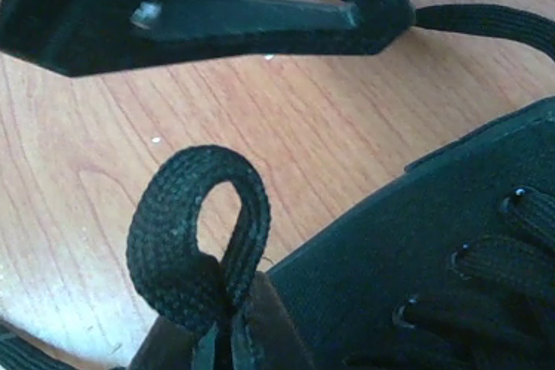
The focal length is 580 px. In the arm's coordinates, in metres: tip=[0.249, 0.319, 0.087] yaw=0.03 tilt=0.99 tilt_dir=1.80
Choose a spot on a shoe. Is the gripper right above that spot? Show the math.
Shoe: at (492, 307)
Spot straight below the gripper: (221, 305)
Error right in the picture ≈ 0.044 m
Error up in the picture ≈ 0.003 m
Picture right, in the arm's axes = (cos(yaw), sin(yaw)) = (cos(0.03), sin(0.03)) = (1.000, 0.030)
Picture up, in the arm's axes = (-sin(yaw), cos(yaw)) = (-0.030, 1.000)
Move = error right × picture right + error up × picture up = 0.044 × (1.000, 0.030) + 0.003 × (-0.030, 1.000) = (0.044, 0.004) m
Target = tip + move = (0.249, 0.319) + (0.044, 0.004) = (0.293, 0.323) m
Distance to move = √(0.044² + 0.004²) = 0.044 m
Lined up (within 0.02 m)? 0.044 ≥ 0.02, so no
